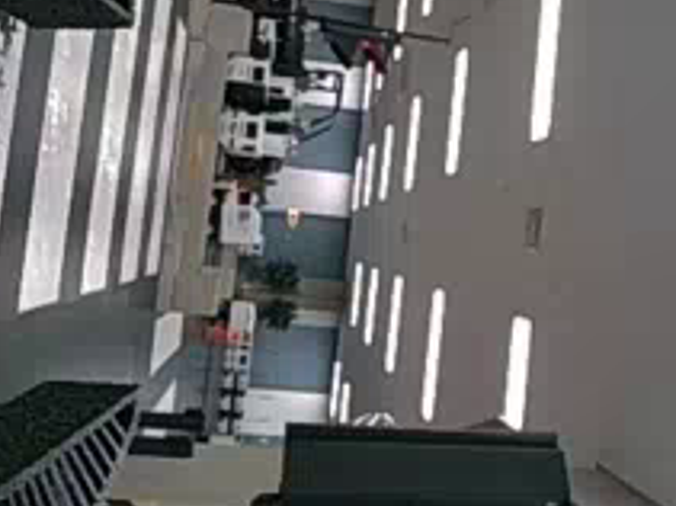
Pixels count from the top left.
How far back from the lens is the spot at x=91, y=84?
149.3 in
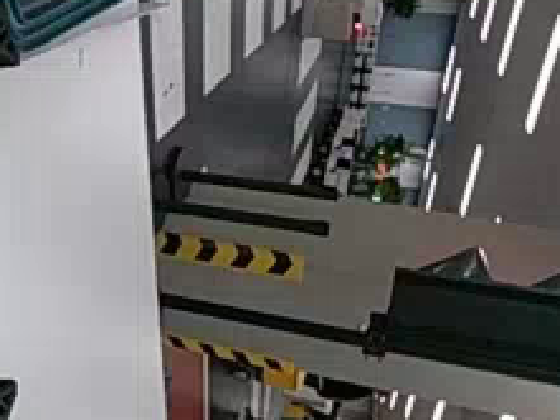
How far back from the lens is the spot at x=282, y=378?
207.4 in
